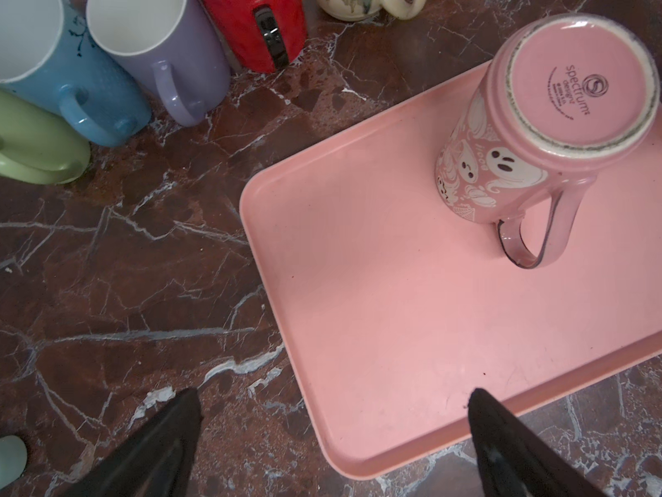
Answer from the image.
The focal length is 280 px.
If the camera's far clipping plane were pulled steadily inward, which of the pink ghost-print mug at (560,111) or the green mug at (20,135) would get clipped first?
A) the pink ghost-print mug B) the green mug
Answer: B) the green mug
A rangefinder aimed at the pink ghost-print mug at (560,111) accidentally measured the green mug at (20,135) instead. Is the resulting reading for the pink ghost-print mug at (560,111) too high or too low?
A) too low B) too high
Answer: B) too high
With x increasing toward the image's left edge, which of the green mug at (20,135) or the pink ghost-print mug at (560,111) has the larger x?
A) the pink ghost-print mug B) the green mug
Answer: B) the green mug
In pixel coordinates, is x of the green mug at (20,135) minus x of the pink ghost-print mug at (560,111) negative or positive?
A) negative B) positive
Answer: A) negative
